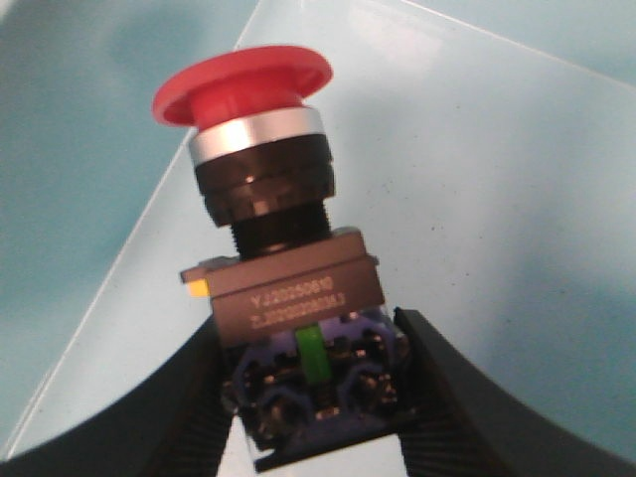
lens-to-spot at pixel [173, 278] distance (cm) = 20
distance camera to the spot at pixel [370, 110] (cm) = 21
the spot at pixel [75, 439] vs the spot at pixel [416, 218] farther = spot at pixel [416, 218]
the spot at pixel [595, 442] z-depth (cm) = 19
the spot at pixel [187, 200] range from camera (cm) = 20
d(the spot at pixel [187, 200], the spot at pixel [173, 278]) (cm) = 3
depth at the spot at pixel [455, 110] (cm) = 21
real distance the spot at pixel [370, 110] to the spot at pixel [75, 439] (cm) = 18
